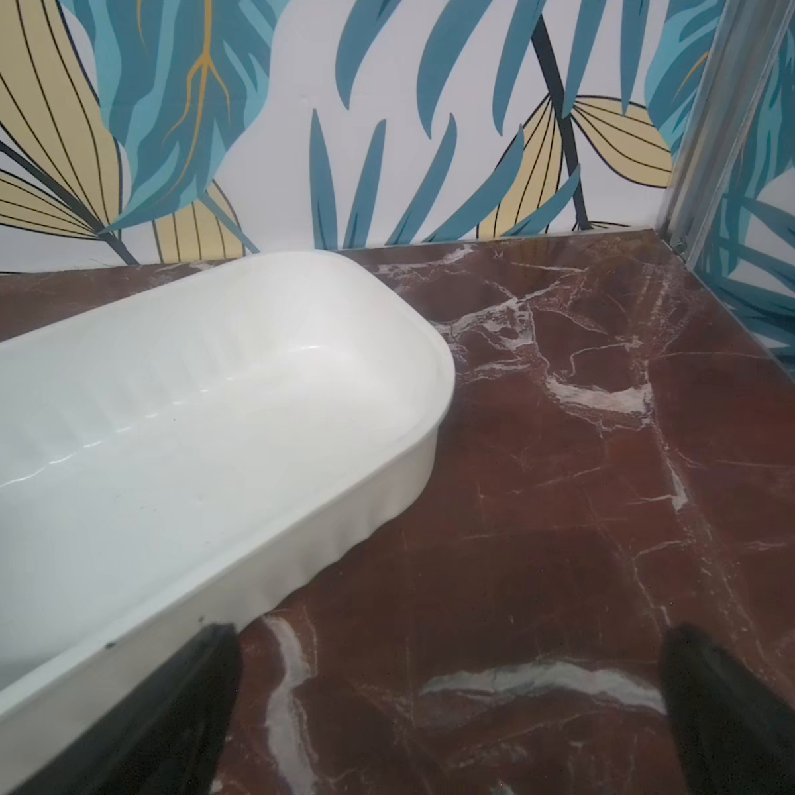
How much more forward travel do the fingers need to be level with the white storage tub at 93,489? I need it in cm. 12.4 centimeters.
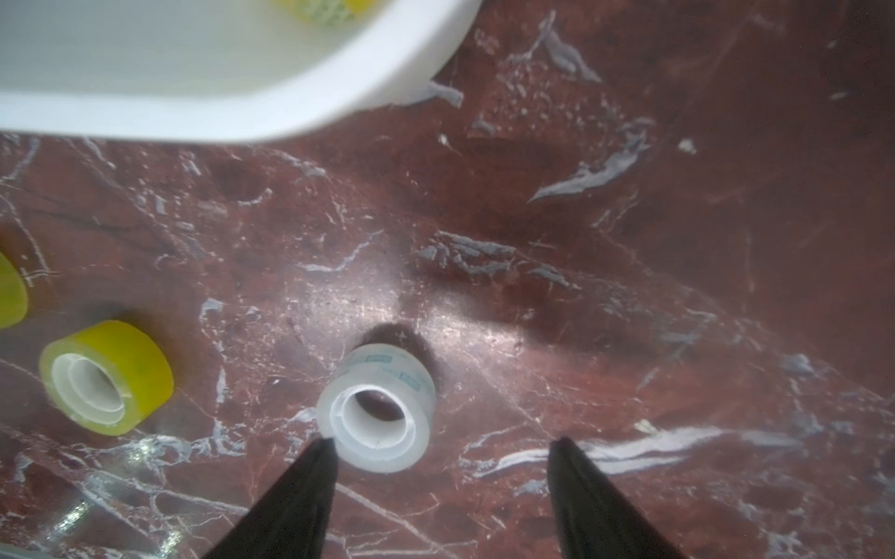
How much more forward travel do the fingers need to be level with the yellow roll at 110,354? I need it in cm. 4.5 centimeters.
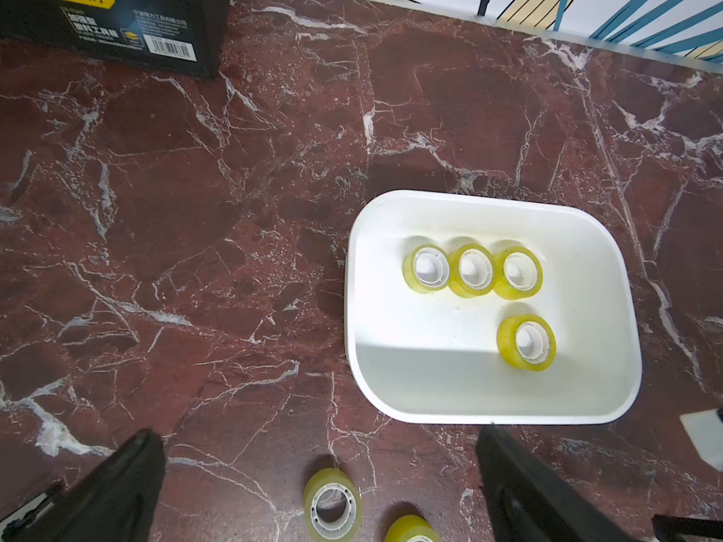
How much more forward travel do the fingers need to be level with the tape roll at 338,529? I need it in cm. 7.6 centimeters.
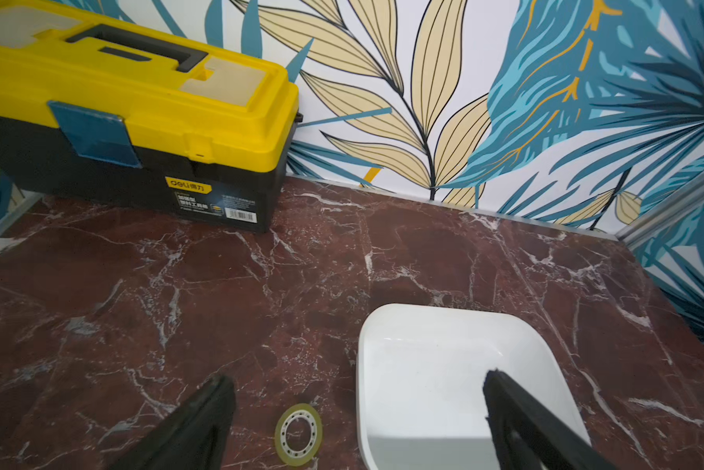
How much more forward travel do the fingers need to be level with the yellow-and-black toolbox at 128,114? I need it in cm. 22.4 centimeters.
